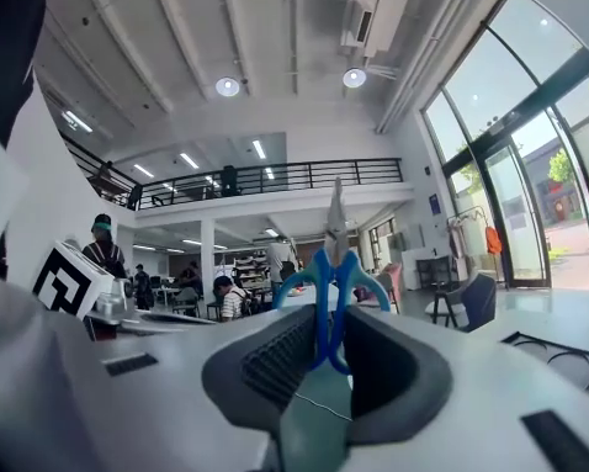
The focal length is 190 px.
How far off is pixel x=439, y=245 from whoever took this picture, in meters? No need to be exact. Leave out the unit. 3.3
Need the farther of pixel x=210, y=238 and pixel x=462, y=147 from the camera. pixel x=210, y=238
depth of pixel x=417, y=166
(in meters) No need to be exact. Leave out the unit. 3.7
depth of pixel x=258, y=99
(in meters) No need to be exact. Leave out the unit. 5.0
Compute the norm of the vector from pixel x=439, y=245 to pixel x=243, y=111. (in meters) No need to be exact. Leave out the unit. 6.5
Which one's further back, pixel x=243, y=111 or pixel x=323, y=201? pixel x=243, y=111
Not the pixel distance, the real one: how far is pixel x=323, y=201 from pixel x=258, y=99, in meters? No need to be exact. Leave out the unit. 4.1
